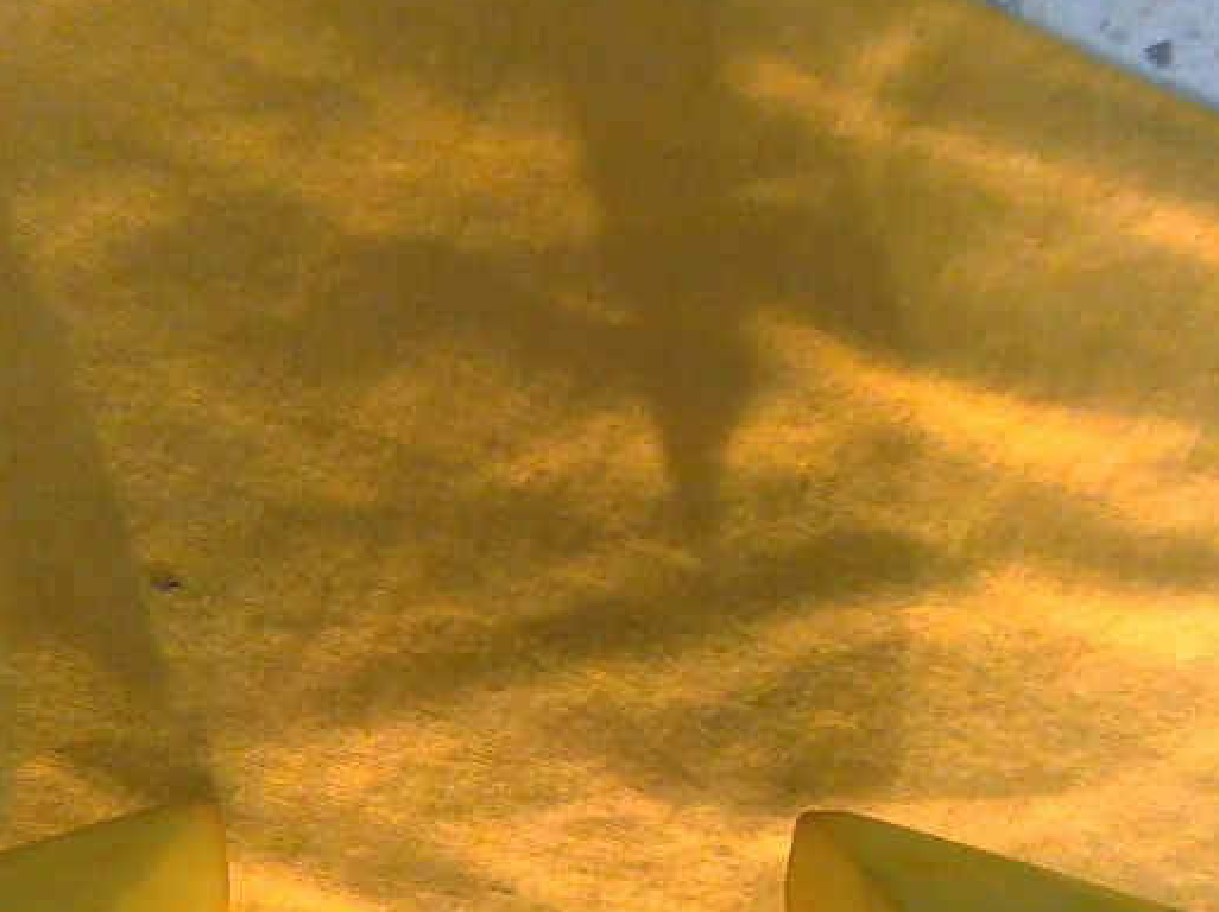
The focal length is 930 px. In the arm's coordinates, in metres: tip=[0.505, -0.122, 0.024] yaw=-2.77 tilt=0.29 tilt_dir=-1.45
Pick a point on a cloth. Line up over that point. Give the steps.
Cloth: pixel (526, 423)
Where the gripper would land: (500, 830)
Offset right in the picture ≈ 0.003 m
Offset up in the picture ≈ 0.044 m
Picture right, in the arm's axes = (cos(yaw), sin(yaw)) = (cos(-2.77), sin(-2.77)) = (-0.932, -0.363)
Picture up, in the arm's axes = (-sin(yaw), cos(yaw)) = (0.363, -0.932)
Move = offset right × picture right + offset up × picture up = 0.003 × (-0.932, -0.363) + 0.044 × (0.363, -0.932) = (0.013, -0.042) m
New position = tip + move = (0.505, -0.122) + (0.013, -0.042) = (0.518, -0.164) m
Length of the move = √(0.013² + (-0.042)²) = 0.044 m
Lined up before moving (within 0.02 m)? 0.044 ≥ 0.02, so no
